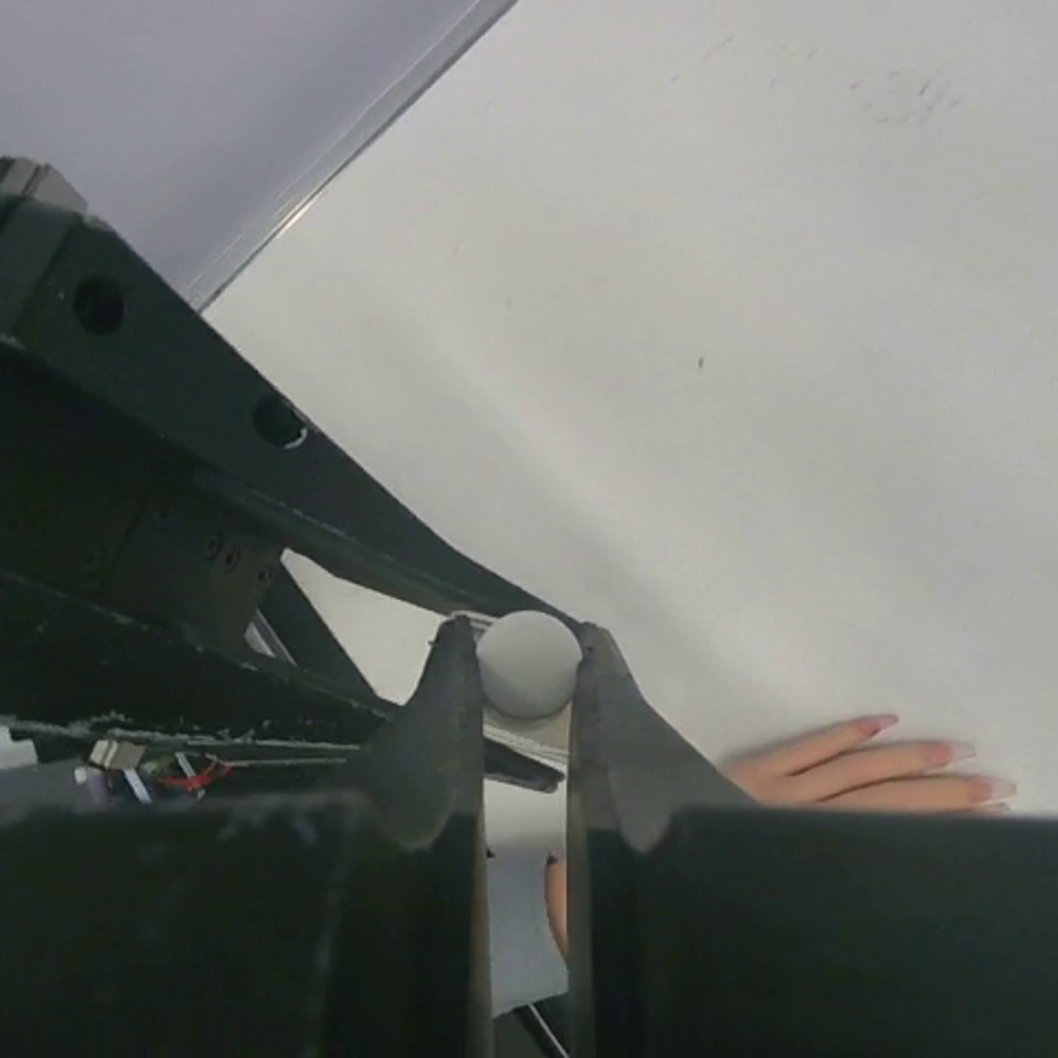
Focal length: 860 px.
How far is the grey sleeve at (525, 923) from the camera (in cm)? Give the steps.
True size: about 6.7 cm
Edge pixels: (521, 854), (530, 1001)
Size in the image = sqrt((530 - 521)^2 + (1001 - 854)^2) = 147 px
Distance = focal length * true size / size in the image = 860 * 6.7 / 147 = 39.2 cm
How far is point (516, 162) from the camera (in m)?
0.564
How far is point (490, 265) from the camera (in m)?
0.553
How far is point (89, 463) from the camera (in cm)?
13.5
